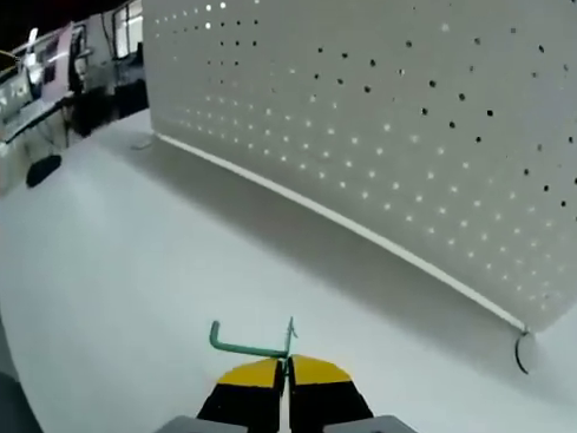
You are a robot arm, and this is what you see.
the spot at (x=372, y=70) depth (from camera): 0.177 metres
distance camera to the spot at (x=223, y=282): 0.215 metres
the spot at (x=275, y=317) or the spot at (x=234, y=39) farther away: the spot at (x=234, y=39)
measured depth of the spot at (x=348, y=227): 0.281 metres
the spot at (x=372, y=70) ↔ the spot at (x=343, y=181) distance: 0.119 metres
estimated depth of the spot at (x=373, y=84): 0.184 metres
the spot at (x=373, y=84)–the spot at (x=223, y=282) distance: 0.219 metres
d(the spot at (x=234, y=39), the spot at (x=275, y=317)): 0.294 metres
